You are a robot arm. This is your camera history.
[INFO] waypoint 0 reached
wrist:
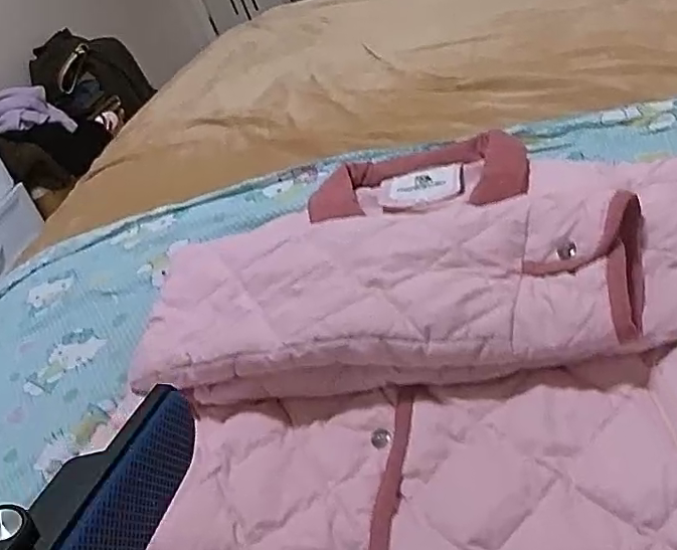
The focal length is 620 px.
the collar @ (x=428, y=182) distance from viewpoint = 64.5 cm.
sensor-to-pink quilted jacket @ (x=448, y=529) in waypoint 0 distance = 33.5 cm.
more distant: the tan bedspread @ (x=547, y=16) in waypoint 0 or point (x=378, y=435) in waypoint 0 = The tan bedspread @ (x=547, y=16) in waypoint 0.
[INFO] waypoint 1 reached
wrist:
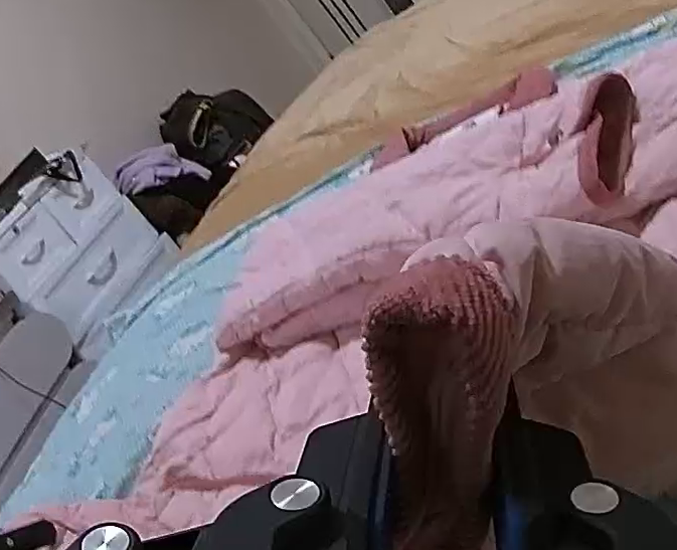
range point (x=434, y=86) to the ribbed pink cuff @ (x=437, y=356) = 92.6 cm.
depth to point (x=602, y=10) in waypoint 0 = 92.9 cm.
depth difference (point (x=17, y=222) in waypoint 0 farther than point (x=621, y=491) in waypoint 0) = 145.8 cm.
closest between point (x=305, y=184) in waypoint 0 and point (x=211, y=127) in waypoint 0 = Point (x=305, y=184) in waypoint 0.
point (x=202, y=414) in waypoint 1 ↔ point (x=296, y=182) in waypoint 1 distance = 57.9 cm.
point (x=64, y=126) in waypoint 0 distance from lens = 190.1 cm.
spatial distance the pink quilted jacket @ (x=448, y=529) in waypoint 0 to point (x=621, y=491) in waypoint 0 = 10.1 cm.
